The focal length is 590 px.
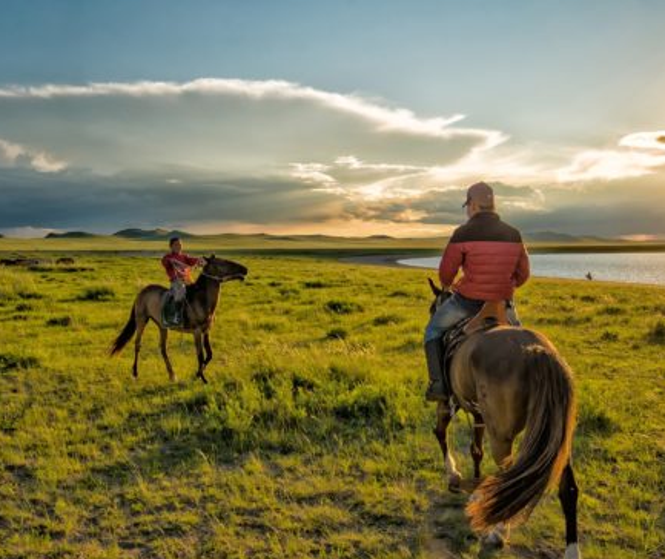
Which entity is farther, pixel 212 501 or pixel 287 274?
pixel 287 274

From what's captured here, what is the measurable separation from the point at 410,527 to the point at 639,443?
4520mm

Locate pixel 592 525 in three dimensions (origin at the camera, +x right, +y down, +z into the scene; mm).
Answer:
(2667, 2558, 6598)

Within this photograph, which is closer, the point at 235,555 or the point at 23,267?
the point at 235,555

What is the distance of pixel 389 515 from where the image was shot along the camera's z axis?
6.62 m

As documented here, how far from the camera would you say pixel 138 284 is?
33145 millimetres

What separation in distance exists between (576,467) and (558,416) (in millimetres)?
3306

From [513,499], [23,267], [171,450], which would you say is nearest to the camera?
[513,499]

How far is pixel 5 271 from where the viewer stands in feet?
123

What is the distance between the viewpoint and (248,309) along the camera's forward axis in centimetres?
2433

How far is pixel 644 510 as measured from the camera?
6.98 meters

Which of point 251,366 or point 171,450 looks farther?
point 251,366

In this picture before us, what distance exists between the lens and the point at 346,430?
9.30 meters

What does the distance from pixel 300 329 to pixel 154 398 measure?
30.0 ft

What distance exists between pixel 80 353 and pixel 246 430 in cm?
752

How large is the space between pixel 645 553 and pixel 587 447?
283 centimetres

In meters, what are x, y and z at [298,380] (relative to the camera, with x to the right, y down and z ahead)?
(-0.71, 2.00, 11.82)

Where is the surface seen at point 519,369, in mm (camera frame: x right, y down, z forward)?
(1665, 804, 5559)

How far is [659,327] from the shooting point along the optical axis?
1906cm

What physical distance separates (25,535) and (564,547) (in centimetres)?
541

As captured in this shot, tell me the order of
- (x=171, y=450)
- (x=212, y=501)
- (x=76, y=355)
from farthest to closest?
(x=76, y=355) → (x=171, y=450) → (x=212, y=501)

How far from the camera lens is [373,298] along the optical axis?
28.9m

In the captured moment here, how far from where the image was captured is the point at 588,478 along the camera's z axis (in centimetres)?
783
